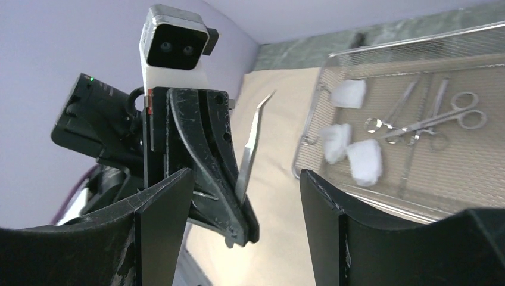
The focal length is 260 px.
| left/right shift for the cloth located at (335, 134) | Right by 0.15 meters |
| the tray located at (433, 184) L-R distance from jaws | Right by 0.25 meters |
| the tray located at (433, 184) approach-axis distance ahead of gripper | 0.11 meters |
| fingertip approach distance the cloth located at (335, 134) | 0.25 meters |
